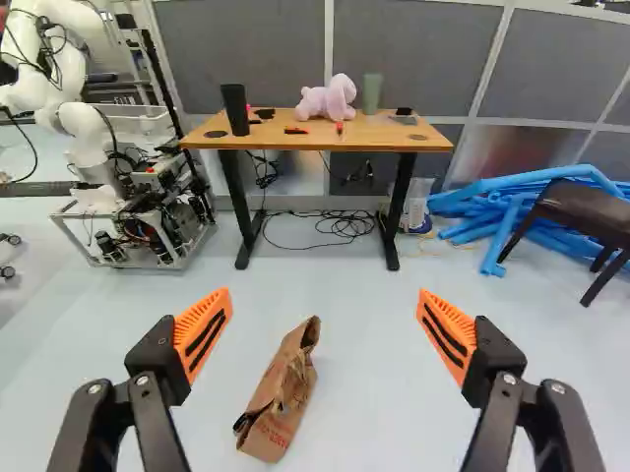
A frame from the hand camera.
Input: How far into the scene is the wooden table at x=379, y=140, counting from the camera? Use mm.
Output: 920 millimetres.
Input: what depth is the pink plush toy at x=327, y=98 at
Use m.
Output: 1.051 metres.
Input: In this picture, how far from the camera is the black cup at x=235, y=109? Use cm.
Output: 81.2 centimetres.
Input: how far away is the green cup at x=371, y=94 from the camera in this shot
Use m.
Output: 1.164 metres.
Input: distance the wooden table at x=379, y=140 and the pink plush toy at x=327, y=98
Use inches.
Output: 13.6 inches.
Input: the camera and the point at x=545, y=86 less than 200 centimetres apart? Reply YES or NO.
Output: YES.
